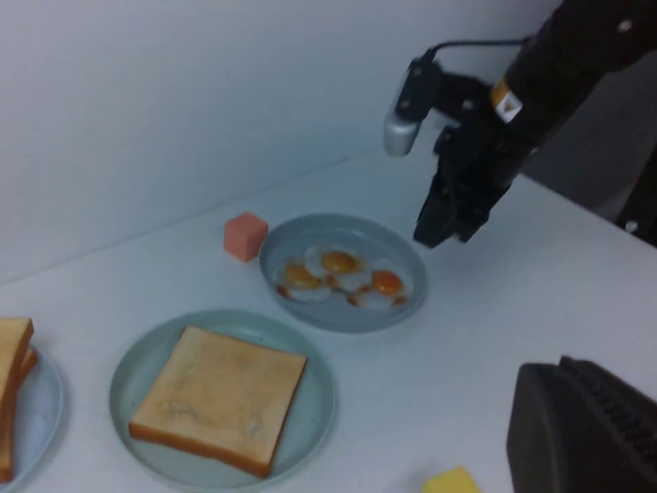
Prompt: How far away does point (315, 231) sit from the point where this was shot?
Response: 0.748 m

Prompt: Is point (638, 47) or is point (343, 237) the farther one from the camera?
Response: point (343, 237)

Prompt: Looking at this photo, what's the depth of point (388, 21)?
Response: 0.804 m

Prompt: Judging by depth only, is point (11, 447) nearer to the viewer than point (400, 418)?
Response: yes

